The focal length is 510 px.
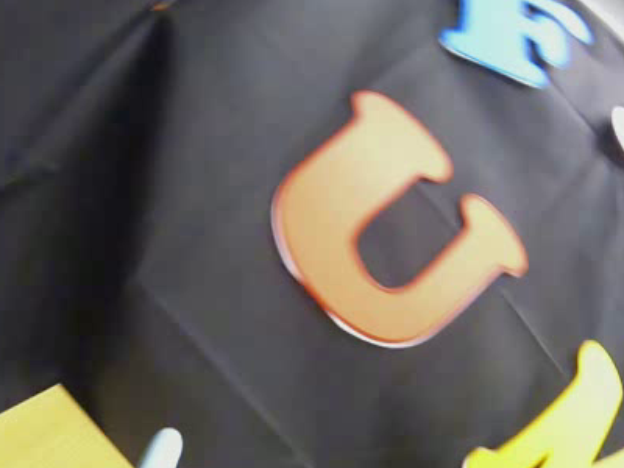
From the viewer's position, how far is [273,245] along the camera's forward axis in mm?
596

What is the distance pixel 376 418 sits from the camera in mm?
572

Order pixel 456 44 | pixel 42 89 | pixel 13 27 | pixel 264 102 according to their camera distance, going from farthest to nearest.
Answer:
pixel 456 44 → pixel 264 102 → pixel 42 89 → pixel 13 27

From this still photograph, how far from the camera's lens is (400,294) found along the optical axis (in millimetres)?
610

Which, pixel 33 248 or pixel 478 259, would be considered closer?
pixel 33 248

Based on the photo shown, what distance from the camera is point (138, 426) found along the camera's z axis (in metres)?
0.527

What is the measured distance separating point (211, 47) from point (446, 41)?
374mm

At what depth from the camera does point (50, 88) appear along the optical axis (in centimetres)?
51.4

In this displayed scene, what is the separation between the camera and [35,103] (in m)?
0.506

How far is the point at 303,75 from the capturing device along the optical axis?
638 mm

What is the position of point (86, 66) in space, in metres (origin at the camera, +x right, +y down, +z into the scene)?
(-0.242, -0.244, 0.538)

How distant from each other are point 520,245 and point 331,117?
1.012ft

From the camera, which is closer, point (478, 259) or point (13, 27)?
point (13, 27)

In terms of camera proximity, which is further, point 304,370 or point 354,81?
point 354,81

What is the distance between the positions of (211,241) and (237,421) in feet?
0.801

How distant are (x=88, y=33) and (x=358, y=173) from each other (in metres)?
0.372

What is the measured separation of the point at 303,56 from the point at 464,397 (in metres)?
0.518

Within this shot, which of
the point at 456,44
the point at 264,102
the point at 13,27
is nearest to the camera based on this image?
the point at 13,27

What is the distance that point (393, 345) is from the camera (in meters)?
0.595

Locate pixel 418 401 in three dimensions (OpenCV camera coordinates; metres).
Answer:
(0.144, 0.218, 0.584)

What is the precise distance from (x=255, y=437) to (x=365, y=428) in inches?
5.44

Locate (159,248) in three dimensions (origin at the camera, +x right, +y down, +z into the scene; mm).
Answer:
(-175, 18, 562)

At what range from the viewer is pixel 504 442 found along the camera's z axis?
59.0cm
